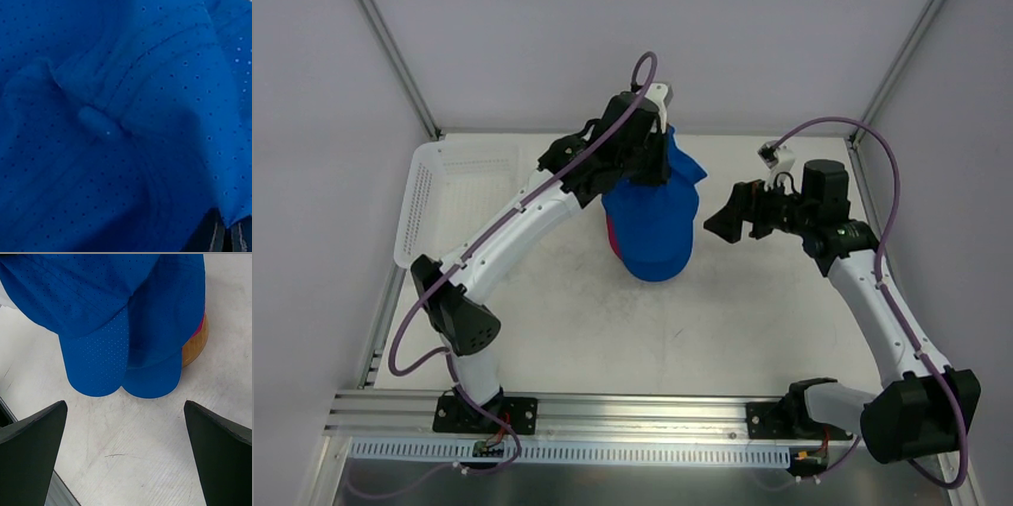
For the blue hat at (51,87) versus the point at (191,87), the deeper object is the blue hat at (51,87).
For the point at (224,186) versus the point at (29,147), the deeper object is the point at (29,147).
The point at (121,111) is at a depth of eighteen centimetres.
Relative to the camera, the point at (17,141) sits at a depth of nineteen centimetres.
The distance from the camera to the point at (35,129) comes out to nineteen centimetres.
